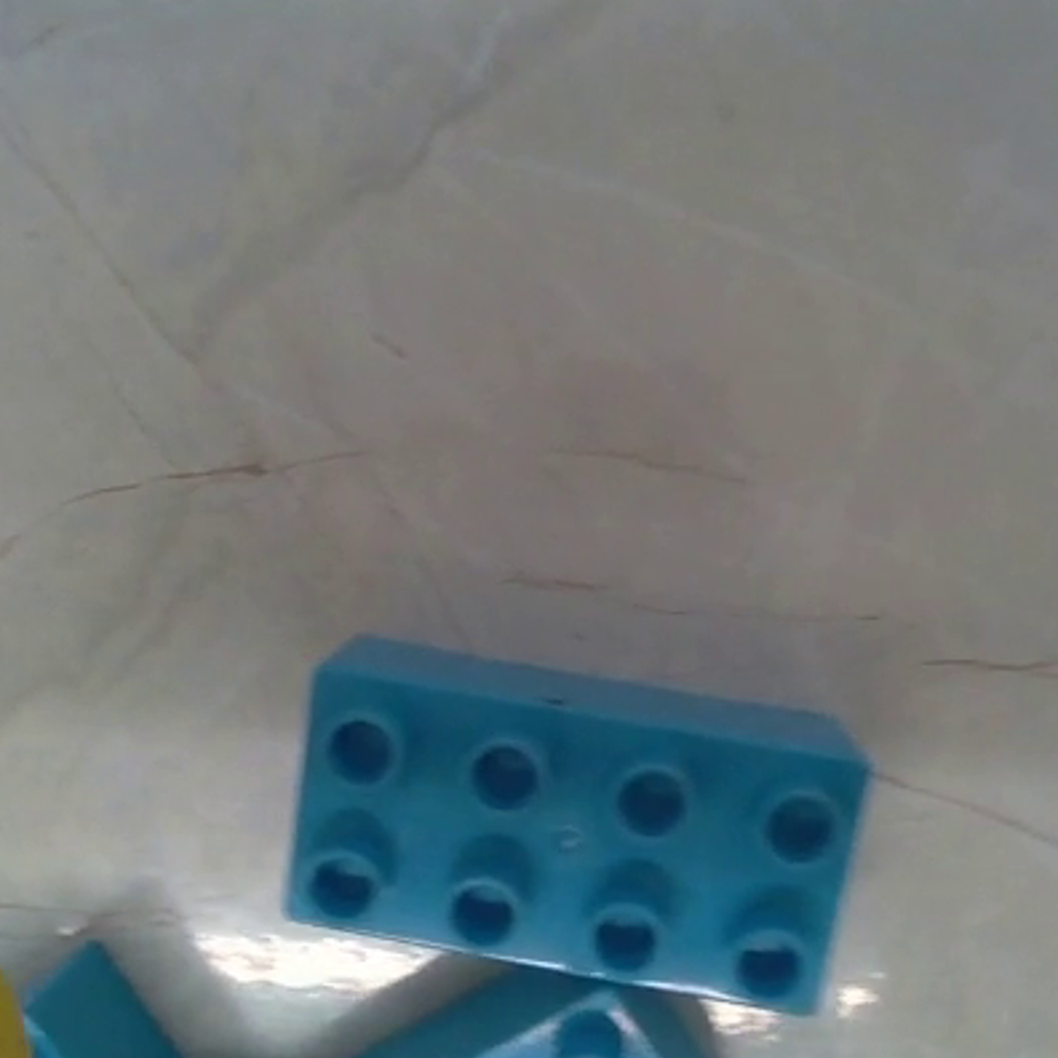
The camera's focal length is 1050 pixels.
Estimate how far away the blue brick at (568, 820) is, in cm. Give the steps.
True size: about 6.1 cm
Endpoints: (306, 774), (845, 870)
Apparent size = sqrt((845 - 306)^2 + (870 - 774)^2) = 547 px
Depth = focal length * true size / apparent size = 1050 * 6.1 / 547 = 11.7 cm
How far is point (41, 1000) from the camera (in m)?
0.131
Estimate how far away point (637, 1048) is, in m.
0.122
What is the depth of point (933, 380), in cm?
12.6
